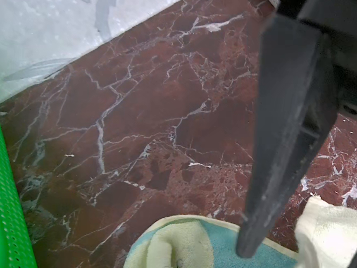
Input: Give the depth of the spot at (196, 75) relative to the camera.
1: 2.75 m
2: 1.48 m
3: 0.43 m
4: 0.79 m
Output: 3
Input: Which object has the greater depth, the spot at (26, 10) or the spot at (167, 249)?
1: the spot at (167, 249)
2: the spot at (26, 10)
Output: 2
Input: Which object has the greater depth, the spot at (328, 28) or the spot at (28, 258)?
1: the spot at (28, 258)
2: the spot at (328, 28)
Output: 1
